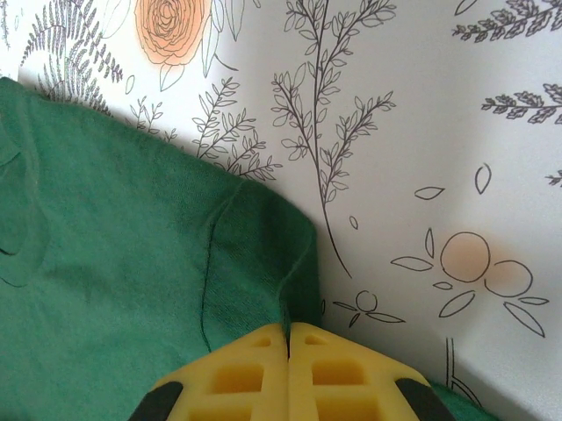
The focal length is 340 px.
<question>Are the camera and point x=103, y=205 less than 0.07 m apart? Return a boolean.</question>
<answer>False</answer>
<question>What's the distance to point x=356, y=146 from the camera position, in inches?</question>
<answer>I'd say 3.7 in.</answer>
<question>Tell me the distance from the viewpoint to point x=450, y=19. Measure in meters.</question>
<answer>Somewhere near 0.077 m.</answer>
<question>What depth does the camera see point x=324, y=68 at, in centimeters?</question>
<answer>It's about 9.6 cm away.</answer>
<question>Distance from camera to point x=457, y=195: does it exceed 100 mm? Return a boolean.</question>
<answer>False</answer>
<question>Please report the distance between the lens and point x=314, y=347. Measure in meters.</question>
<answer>Maybe 0.076 m.</answer>
